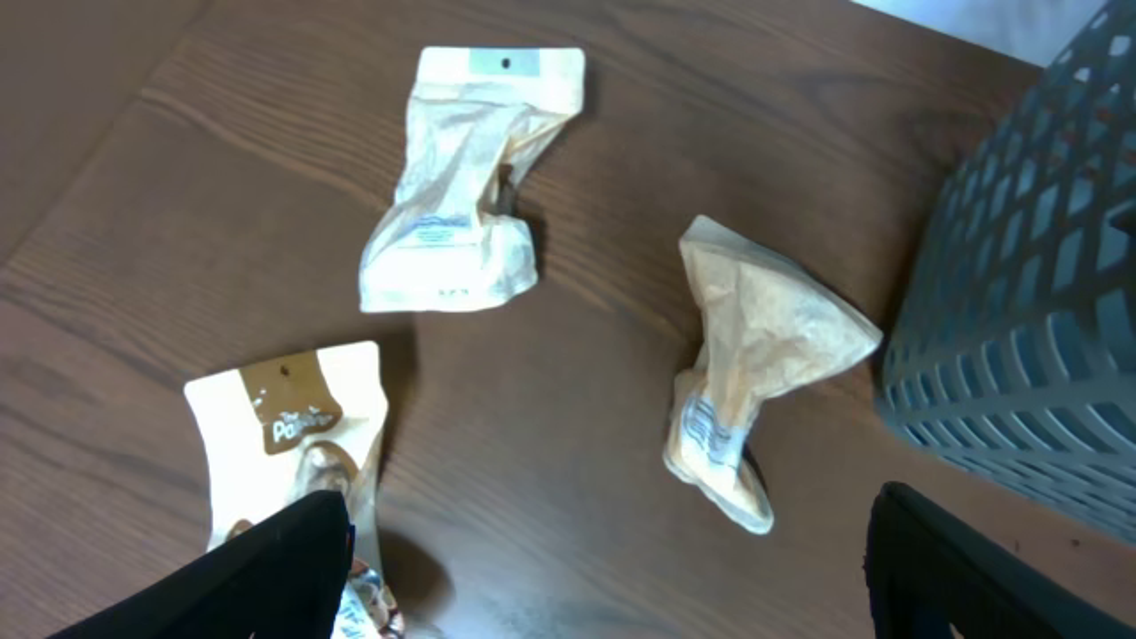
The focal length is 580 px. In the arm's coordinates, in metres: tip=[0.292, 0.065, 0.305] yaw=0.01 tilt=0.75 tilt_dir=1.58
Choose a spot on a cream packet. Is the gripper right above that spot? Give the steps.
Cream packet: at (494, 96)
Going straight down, the gripper lands at: (569, 500)
Error right in the picture ≈ -0.061 m
Error up in the picture ≈ 0.301 m
Picture right, in the arm's axes = (cos(yaw), sin(yaw)) = (cos(0.01), sin(0.01)) = (1.000, 0.010)
Picture up, in the arm's axes = (-sin(yaw), cos(yaw)) = (-0.010, 1.000)
Move = error right × picture right + error up × picture up = -0.061 × (1.000, 0.010) + 0.301 × (-0.010, 1.000) = (-0.064, 0.300) m
Target = tip + move = (0.292, 0.065) + (-0.064, 0.300) = (0.228, 0.365) m
Length of the move = √((-0.064)² + 0.300²) = 0.307 m
Lined up (within 0.02 m)? 0.307 ≥ 0.02, so no
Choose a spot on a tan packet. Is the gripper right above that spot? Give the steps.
Tan packet: at (790, 336)
Going straight down, the gripper lands at: (569, 500)
Error right in the picture ≈ 0.149 m
Error up in the picture ≈ 0.107 m
Picture right, in the arm's axes = (cos(yaw), sin(yaw)) = (cos(0.01), sin(0.01)) = (1.000, 0.010)
Picture up, in the arm's axes = (-sin(yaw), cos(yaw)) = (-0.010, 1.000)
Move = error right × picture right + error up × picture up = 0.149 × (1.000, 0.010) + 0.107 × (-0.010, 1.000) = (0.148, 0.108) m
Target = tip + move = (0.292, 0.065) + (0.148, 0.108) = (0.440, 0.173) m
Length of the move = √(0.148² + 0.108²) = 0.183 m
Lined up (within 0.02 m)? 0.183 ≥ 0.02, so no
